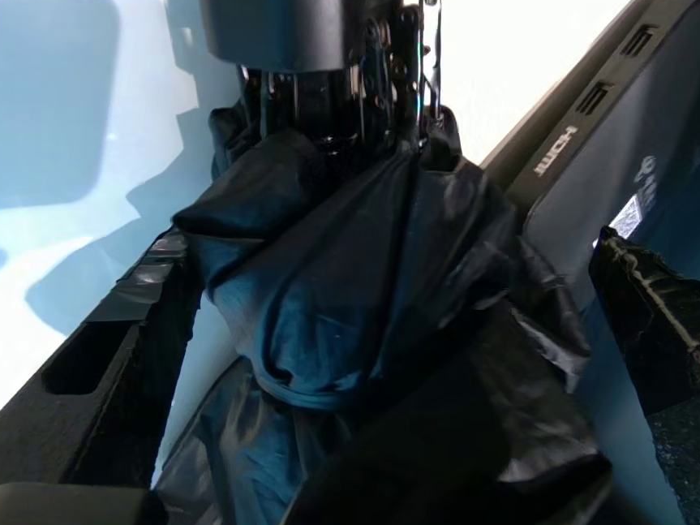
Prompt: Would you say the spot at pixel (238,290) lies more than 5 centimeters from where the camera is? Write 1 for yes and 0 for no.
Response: 1

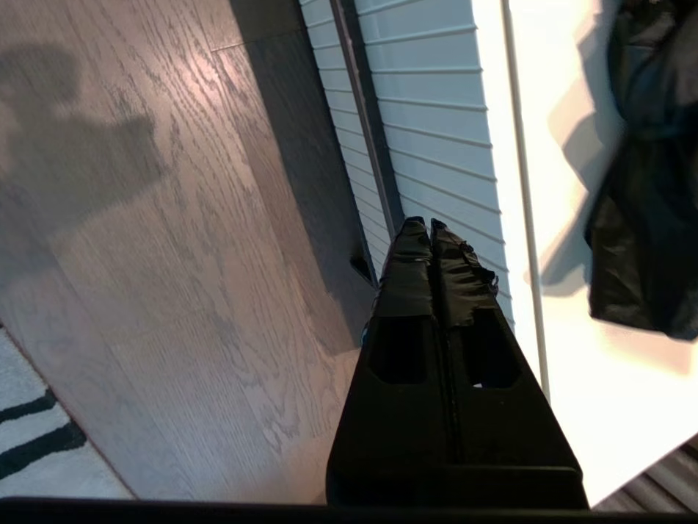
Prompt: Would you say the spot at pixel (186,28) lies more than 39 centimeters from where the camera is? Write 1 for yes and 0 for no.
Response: 1

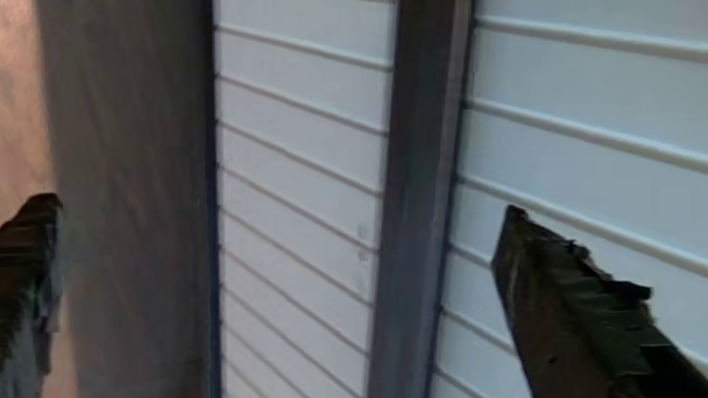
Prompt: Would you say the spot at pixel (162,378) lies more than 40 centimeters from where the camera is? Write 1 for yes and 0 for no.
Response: 1

